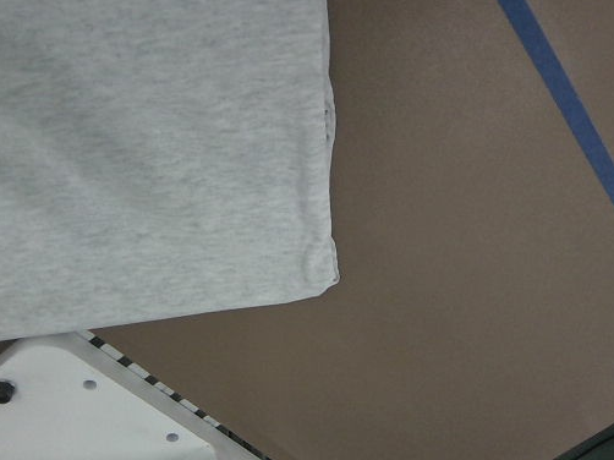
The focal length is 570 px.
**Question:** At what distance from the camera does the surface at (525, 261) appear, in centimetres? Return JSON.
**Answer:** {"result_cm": 31.1}

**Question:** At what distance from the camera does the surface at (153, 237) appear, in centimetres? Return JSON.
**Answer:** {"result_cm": 26.3}

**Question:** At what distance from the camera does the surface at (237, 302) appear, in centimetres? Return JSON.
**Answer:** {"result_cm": 29.0}

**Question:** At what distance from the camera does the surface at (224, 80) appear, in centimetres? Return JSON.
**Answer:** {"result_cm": 23.2}

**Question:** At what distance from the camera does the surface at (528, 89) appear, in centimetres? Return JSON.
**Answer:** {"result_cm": 26.3}

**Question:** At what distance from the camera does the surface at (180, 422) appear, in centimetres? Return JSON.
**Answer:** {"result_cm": 32.3}

